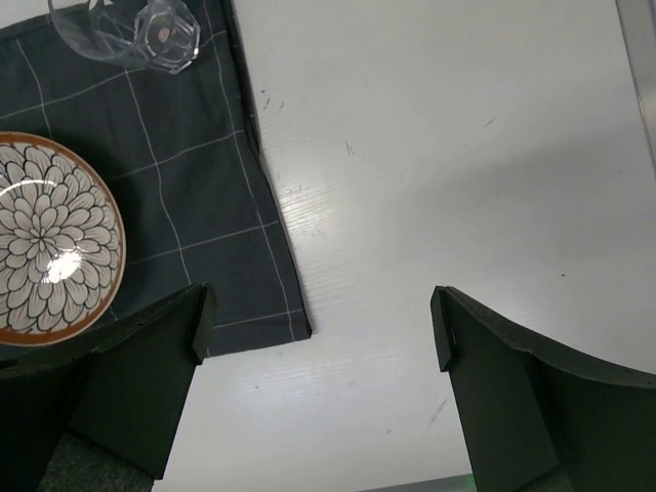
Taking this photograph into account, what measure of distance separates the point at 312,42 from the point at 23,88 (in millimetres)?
293

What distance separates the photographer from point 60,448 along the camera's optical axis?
73mm

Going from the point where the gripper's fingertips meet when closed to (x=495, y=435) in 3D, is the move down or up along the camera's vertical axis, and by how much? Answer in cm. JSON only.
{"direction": "down", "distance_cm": 2.7}

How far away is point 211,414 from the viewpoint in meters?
0.43

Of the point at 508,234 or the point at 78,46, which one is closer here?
the point at 78,46

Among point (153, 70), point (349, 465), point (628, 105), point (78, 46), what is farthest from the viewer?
point (349, 465)

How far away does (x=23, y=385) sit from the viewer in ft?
0.21

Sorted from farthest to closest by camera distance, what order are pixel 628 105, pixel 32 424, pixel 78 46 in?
pixel 628 105 > pixel 78 46 > pixel 32 424

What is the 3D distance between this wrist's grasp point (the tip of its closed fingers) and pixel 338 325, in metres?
0.25

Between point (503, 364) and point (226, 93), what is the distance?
0.34m

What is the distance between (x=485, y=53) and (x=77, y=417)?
14.31 inches

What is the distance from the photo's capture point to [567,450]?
0.217 ft

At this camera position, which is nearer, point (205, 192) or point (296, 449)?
point (205, 192)

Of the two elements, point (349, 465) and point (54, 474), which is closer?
point (54, 474)

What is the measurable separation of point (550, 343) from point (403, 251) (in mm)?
279

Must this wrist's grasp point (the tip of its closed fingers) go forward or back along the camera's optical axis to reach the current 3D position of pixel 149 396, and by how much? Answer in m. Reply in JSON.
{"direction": "back", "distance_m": 0.043}

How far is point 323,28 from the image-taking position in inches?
13.76

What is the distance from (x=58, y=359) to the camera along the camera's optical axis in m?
0.08

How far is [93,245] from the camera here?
409 millimetres

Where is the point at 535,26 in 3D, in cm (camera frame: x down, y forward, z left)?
(-17.6, 32.3, -16.1)

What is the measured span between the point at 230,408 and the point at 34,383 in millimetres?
396

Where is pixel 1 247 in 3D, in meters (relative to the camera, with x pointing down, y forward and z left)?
(0.005, 0.427, 0.361)

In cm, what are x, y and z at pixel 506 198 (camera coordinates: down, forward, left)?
(-3.9, 34.8, -14.7)

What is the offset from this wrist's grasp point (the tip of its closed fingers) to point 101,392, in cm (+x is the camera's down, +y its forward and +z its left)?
(1.3, -6.4, 4.4)

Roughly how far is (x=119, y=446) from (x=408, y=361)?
0.32 metres

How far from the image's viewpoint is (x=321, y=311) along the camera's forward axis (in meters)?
0.39

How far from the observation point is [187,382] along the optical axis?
5.15 inches
